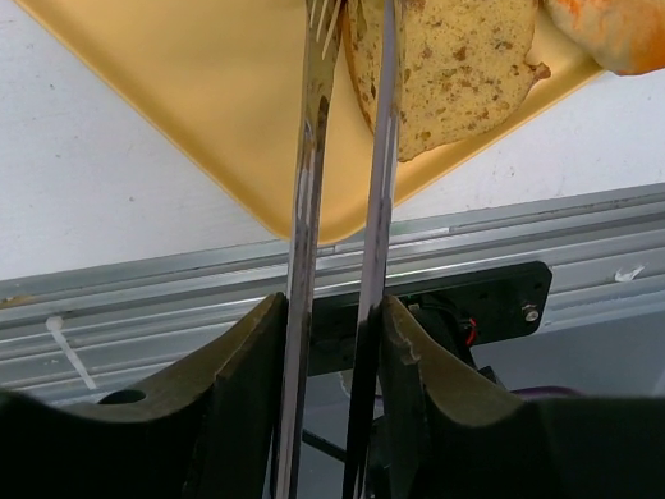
The camera sees the metal rail located at [136, 308] at a depth of 317 mm.
The camera sees point [631, 68] at a depth of 214 mm.
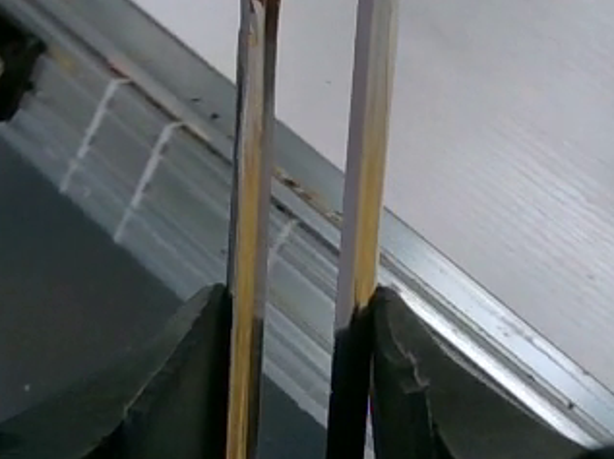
The camera sees point [299, 258] at a depth of 452 mm.
The camera sees point [516, 392] at a depth of 405 mm.
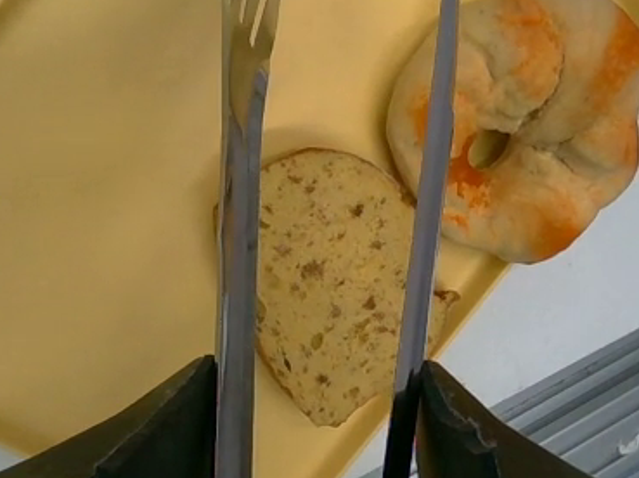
The camera sees the orange blush located at [532, 42] at a depth of 250 mm.
The camera sees the speckled flat tan bread slice located at [319, 284] at a depth of 262 mm.
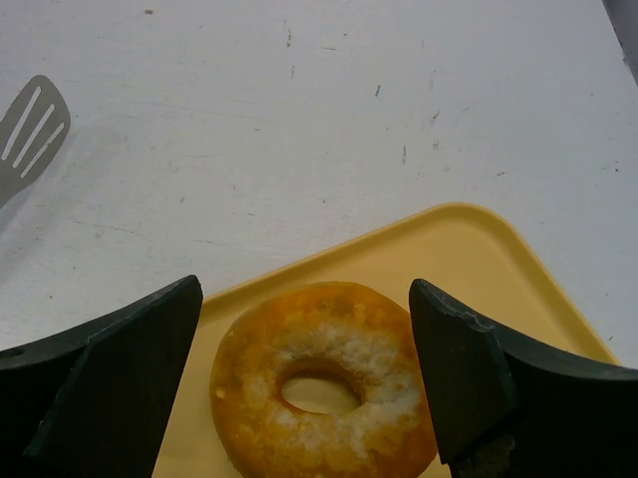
The camera sees the yellow tray located at [469, 250] at a depth of 219 mm.
The camera sees point [502, 313] at a depth of 204 mm.
